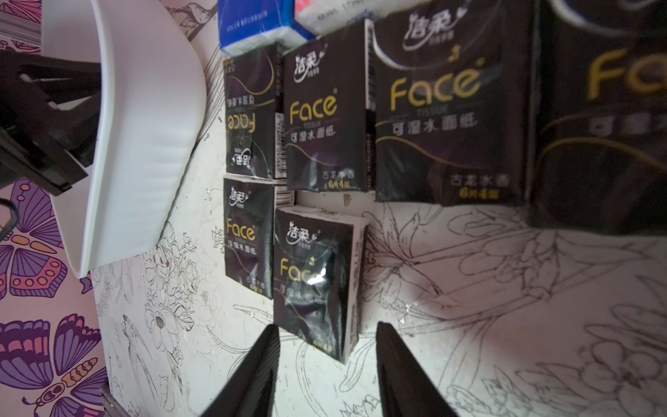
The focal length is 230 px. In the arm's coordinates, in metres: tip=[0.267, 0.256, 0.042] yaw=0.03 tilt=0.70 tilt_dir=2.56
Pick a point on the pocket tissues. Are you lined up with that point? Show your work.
Pocket tissues: at (313, 119)
Spot straight below the gripper: (346, 321)
Gap right in the picture ≈ -0.014 m
Gap up in the picture ≈ 0.084 m
Picture right, in the arm's axes = (cos(yaw), sin(yaw)) = (cos(0.03), sin(0.03)) = (1.000, 0.030)
Picture up, in the arm's axes = (-sin(yaw), cos(yaw)) = (-0.030, 1.000)
Move = gap right × picture right + gap up × picture up = -0.014 × (1.000, 0.030) + 0.084 × (-0.030, 1.000) = (-0.017, 0.084) m
New position = tip + move = (0.267, 0.256) + (-0.017, 0.084) = (0.250, 0.340) m
Length of the move = √((-0.017)² + 0.084²) = 0.086 m
Lined up (within 0.02 m)? 0.086 ≥ 0.02, so no
